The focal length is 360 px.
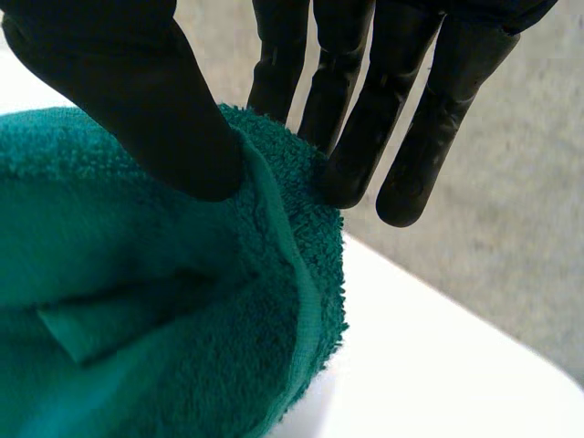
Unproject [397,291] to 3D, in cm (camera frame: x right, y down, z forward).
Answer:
(16.7, 11.6, 55.1)

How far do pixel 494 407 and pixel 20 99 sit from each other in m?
0.763

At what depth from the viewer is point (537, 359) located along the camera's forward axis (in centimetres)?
57.6

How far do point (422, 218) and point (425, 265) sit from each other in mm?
86

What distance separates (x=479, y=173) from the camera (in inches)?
22.77

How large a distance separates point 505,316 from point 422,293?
0.496 ft

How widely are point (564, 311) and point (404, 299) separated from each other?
0.876ft

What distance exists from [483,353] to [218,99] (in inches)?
25.65

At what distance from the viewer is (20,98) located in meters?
0.554

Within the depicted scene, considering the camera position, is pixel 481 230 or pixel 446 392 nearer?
pixel 446 392

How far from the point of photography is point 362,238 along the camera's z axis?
2.215 feet

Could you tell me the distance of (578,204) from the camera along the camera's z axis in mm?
534

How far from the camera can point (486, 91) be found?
553mm

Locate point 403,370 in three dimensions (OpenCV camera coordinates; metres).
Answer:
(0.120, 0.161, 0.374)

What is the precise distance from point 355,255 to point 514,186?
0.272 m

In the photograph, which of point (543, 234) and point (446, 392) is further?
point (543, 234)

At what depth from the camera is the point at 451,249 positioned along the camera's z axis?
0.617 m

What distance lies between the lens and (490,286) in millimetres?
602

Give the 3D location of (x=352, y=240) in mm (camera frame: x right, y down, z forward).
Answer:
(118, 45, 666)

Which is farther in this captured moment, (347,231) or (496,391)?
(347,231)

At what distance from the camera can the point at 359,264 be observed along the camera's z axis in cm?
57.7
